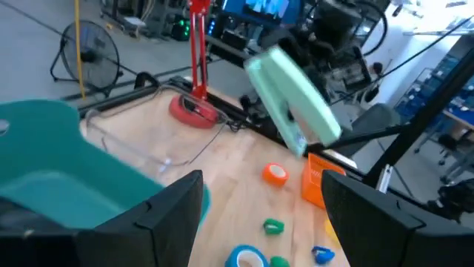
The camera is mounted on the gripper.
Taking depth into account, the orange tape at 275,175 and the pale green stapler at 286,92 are 35.8 cm apart.
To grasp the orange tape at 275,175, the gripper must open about 5.9 cm.
